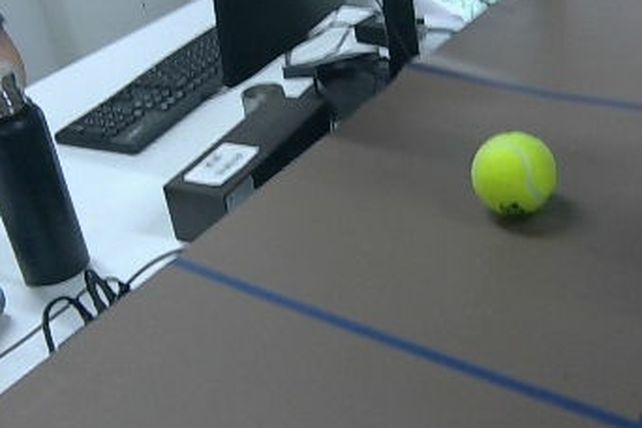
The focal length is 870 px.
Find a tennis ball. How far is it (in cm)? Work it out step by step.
Position in the image: (515, 173)
Edges: (483, 143), (543, 202)
Apparent span = √((543 - 483)² + (202 - 143)²) = 84 px
Real span ≈ 6.8 cm
Distance = focal length · real span / apparent span = 870 · 6.8 / 84 = 70.4 cm
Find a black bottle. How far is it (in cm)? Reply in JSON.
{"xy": [10, 134], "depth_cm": 82.6}
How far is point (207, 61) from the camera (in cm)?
132.9
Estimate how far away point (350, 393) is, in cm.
57.2
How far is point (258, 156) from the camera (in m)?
0.951
